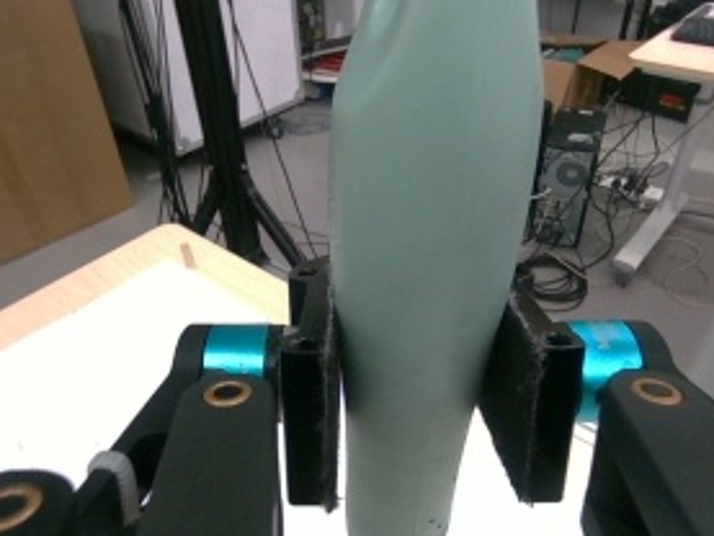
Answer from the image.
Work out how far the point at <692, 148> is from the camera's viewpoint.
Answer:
1680mm.
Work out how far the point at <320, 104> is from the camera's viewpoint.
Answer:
2884mm.
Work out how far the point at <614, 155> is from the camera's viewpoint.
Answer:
2240mm.
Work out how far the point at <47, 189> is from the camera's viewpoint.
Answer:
1853mm.
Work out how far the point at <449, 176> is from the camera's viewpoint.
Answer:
69mm.
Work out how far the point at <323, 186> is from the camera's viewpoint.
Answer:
2232mm.
